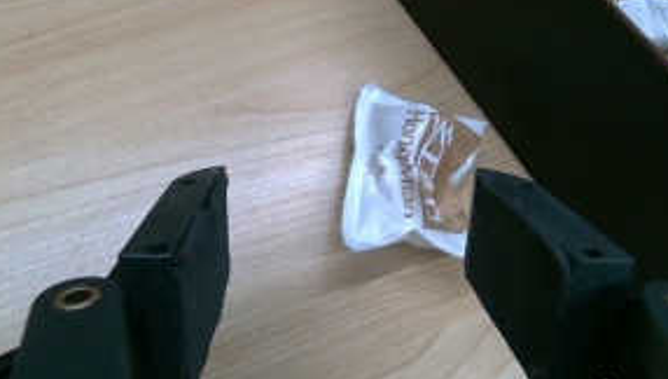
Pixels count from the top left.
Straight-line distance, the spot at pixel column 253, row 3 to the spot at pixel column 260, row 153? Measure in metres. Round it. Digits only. 0.06
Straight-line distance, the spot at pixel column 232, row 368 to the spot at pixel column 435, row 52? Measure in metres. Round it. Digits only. 0.14
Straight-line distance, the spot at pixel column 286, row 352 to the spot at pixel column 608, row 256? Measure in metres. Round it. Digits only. 0.09
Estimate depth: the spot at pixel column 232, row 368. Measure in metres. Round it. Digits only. 0.14
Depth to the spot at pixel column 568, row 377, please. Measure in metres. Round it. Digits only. 0.07
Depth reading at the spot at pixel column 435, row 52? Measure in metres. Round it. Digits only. 0.20
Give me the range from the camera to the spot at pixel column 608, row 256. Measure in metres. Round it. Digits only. 0.07
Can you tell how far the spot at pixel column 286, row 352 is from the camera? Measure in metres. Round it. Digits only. 0.14
